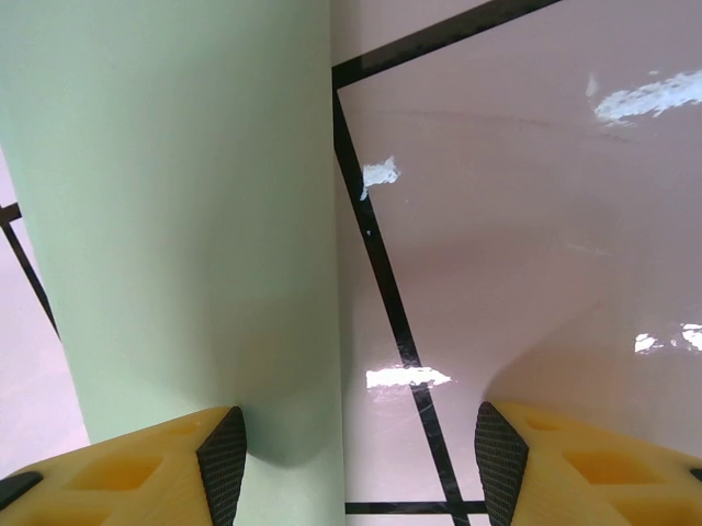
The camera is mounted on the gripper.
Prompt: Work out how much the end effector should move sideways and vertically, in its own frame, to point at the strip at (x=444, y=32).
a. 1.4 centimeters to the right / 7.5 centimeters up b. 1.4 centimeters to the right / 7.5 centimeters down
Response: a

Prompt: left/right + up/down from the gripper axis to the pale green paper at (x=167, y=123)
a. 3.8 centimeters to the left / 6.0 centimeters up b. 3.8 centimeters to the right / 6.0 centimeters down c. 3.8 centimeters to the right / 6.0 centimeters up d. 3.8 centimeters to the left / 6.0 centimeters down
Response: a

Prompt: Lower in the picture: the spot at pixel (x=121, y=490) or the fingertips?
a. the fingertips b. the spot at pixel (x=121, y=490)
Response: b

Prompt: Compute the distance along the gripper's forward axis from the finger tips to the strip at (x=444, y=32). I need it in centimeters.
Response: 1.5 centimeters

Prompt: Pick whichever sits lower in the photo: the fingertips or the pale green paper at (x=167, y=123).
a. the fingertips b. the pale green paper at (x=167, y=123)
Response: a

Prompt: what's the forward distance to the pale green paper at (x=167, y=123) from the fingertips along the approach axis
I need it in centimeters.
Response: 2.1 centimeters

